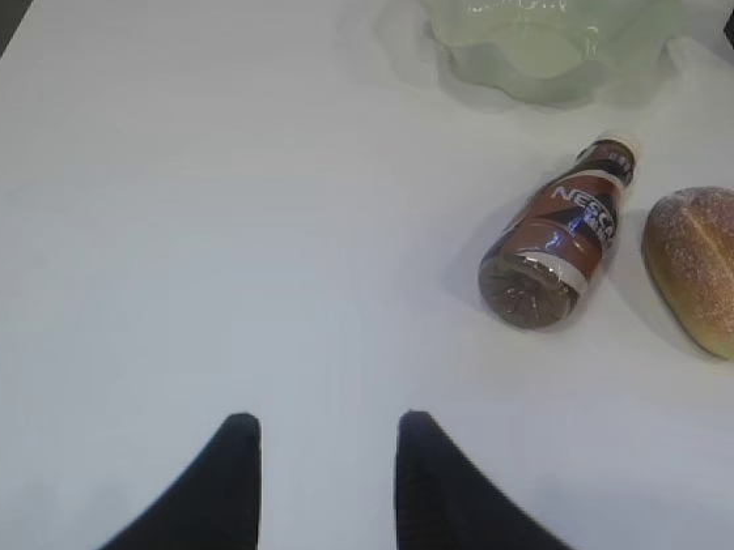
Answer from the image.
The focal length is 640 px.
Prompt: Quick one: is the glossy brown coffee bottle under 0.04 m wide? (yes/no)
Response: no

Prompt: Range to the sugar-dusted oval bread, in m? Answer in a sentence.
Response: It's about 0.363 m away.

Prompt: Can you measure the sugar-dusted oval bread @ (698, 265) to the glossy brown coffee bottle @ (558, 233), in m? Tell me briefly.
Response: Straight line: 0.079 m.

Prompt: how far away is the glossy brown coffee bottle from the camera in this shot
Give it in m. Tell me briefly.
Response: Maybe 0.366 m.

